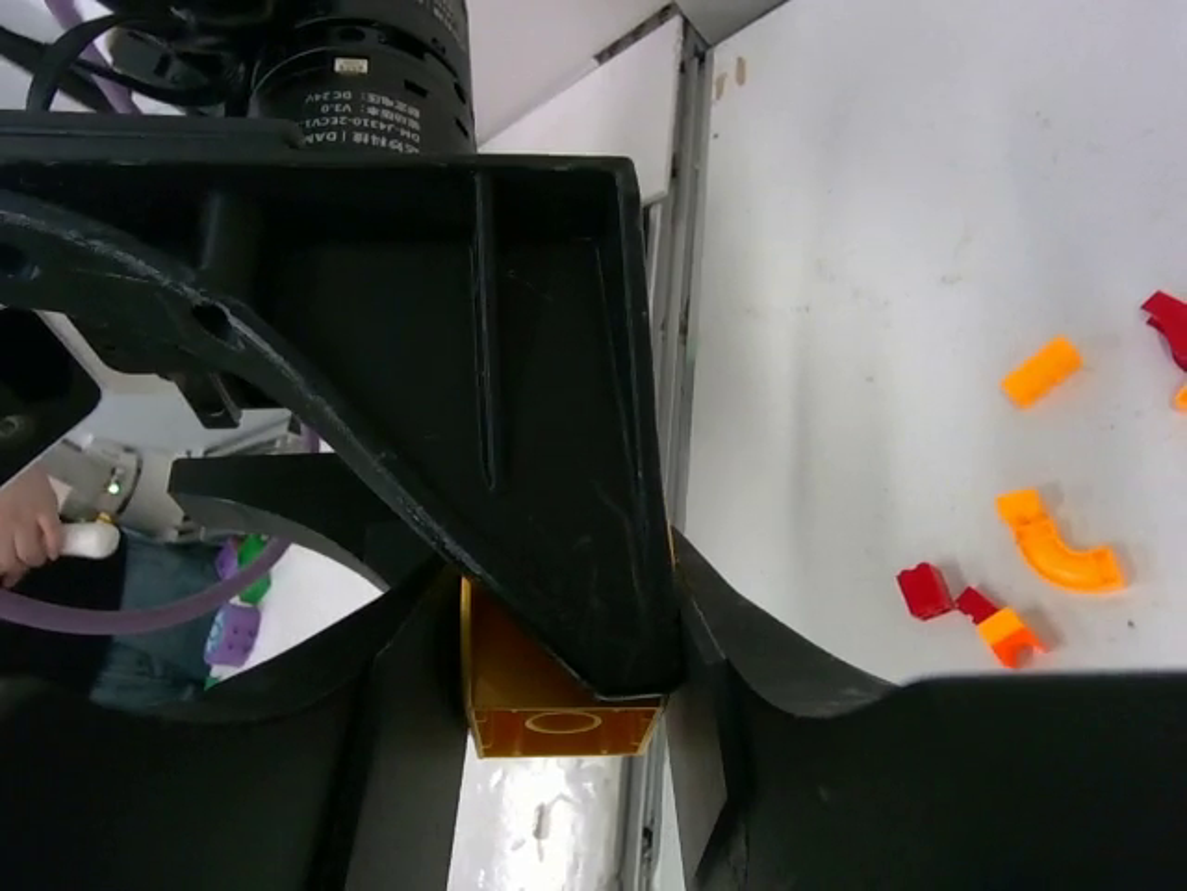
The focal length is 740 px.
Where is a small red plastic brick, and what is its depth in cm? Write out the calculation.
Position in the image: (924, 593)
Endpoints: (916, 569), (934, 616)
Span in pixels = sqrt((934 - 916)**2 + (616 - 569)**2) = 50 px
Actual span ~ 2.1 cm
Depth = focal length * actual span / span in pixels = 740 * 2.1 / 50 = 31.1 cm
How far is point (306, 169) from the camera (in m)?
0.11
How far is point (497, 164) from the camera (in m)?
0.12
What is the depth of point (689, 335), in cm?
49.5
